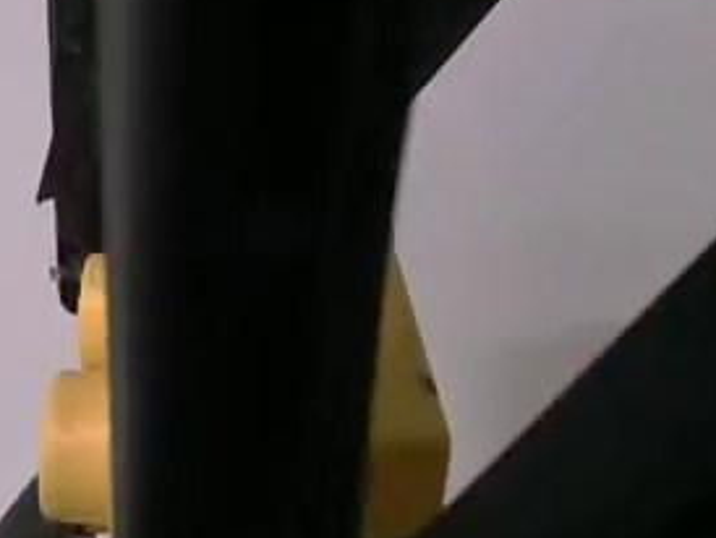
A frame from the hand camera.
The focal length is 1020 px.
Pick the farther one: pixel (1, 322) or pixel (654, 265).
pixel (1, 322)
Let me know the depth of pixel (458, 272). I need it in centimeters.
27.0cm
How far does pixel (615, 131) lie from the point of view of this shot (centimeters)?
26.8cm
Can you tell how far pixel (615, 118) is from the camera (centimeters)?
26.9cm
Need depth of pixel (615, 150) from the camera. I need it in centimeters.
26.7cm
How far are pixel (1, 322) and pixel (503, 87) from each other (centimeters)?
16.5cm
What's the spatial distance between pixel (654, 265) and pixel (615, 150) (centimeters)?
3.1cm
